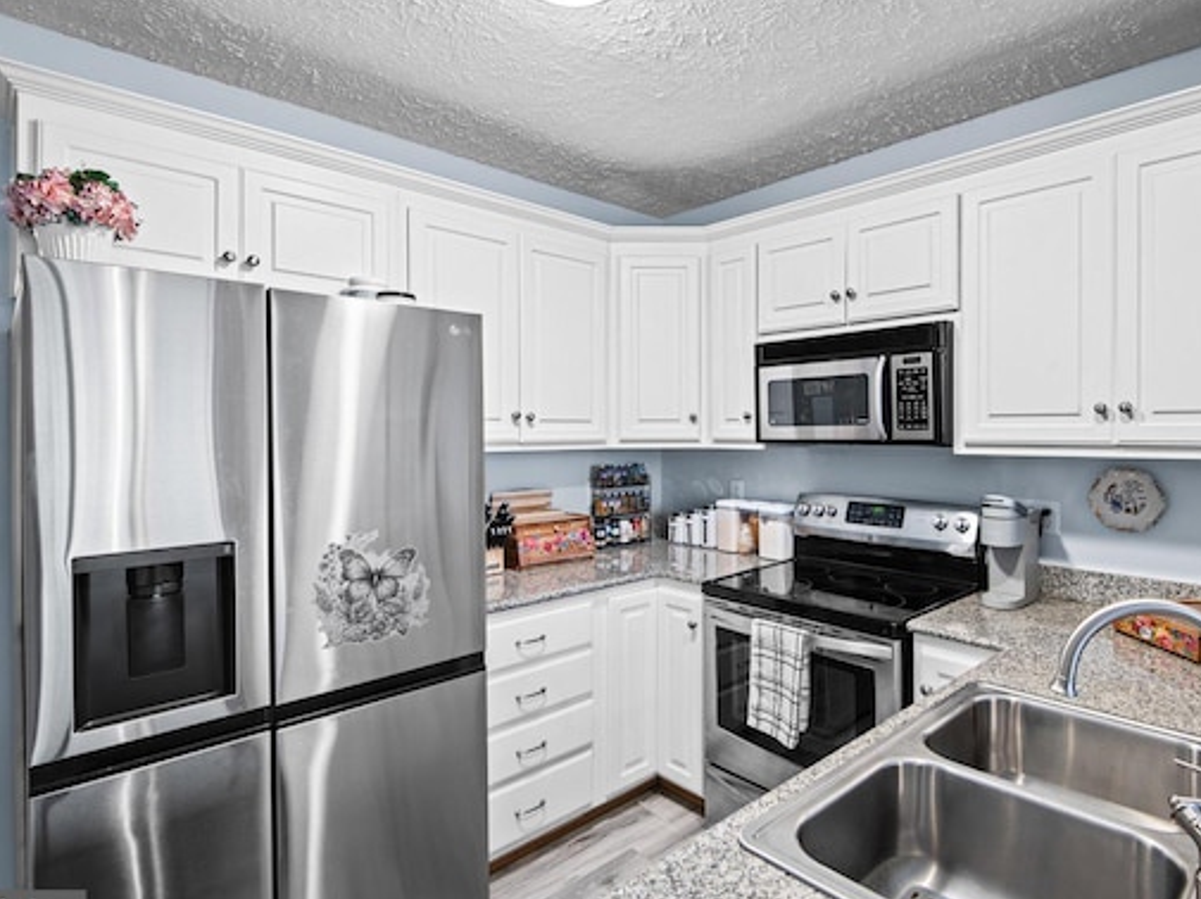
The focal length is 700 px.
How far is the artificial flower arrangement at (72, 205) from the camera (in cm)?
147.5
